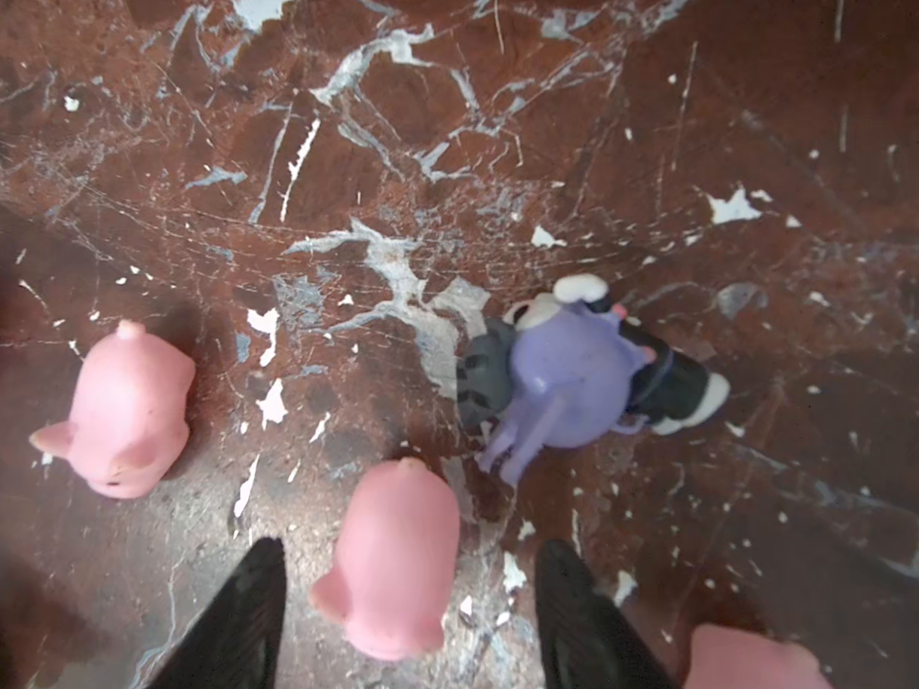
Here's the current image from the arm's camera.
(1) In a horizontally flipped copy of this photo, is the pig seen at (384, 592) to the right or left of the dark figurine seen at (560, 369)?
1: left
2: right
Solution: 2
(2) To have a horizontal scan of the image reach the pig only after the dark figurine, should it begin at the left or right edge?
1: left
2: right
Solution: 2
